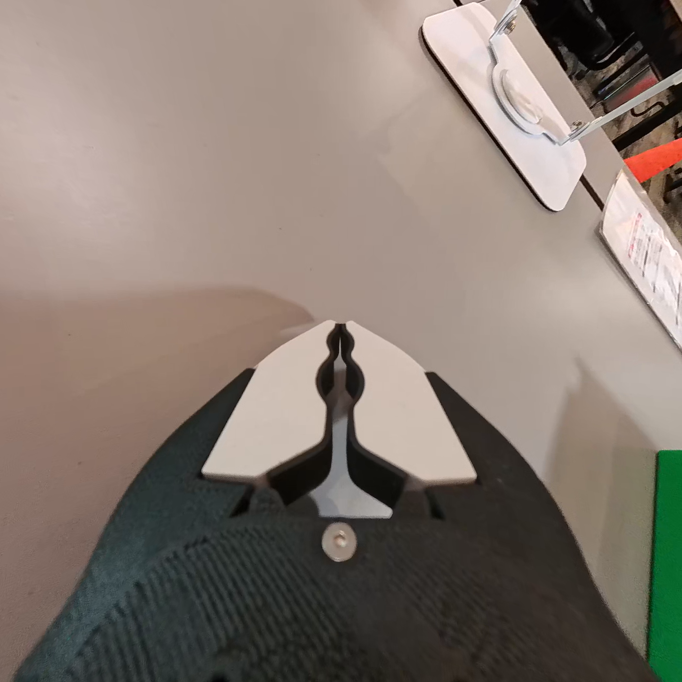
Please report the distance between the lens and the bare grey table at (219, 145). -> 15.3 centimetres
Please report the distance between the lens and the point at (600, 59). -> 139.2 centimetres
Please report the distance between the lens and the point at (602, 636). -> 4.4 centimetres
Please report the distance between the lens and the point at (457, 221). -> 22.8 centimetres
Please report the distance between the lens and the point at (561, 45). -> 136.4 centimetres
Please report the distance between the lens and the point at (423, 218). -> 21.1 centimetres
